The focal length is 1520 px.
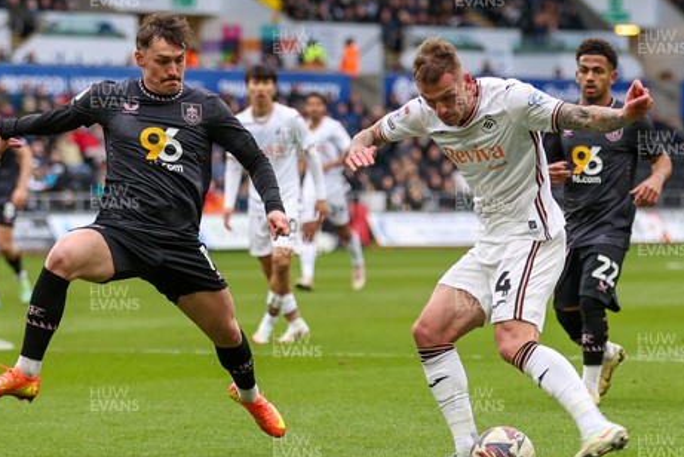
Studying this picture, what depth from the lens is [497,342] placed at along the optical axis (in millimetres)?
8192

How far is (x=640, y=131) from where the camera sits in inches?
447

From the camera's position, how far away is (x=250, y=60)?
139 ft

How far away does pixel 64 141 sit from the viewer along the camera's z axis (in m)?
34.9

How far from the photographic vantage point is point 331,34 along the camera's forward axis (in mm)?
44535

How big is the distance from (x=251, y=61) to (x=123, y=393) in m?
31.2

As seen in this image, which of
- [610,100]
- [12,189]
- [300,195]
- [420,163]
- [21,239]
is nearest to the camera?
[610,100]

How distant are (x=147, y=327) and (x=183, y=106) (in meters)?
9.29

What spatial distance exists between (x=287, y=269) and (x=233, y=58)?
27.3 meters

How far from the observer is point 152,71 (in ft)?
28.9

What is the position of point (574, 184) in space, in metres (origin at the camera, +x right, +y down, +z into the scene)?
(1.75, -0.33, 11.51)

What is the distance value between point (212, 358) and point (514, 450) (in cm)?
677

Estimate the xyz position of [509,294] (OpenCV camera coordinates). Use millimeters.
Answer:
(893, 352, 8151)

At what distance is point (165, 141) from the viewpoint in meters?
8.79

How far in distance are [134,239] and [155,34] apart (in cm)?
118

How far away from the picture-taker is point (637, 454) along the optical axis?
884cm

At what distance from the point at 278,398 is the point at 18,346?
464 cm

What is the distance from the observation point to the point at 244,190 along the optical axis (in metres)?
35.9

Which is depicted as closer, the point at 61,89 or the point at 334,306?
the point at 334,306

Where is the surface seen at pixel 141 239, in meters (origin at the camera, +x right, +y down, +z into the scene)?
(-1.13, 0.06, 8.58)

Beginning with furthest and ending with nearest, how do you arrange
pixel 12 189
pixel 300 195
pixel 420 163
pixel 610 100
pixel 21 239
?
pixel 420 163 → pixel 21 239 → pixel 12 189 → pixel 300 195 → pixel 610 100

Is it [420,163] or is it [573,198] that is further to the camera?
[420,163]

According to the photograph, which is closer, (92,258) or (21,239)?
(92,258)
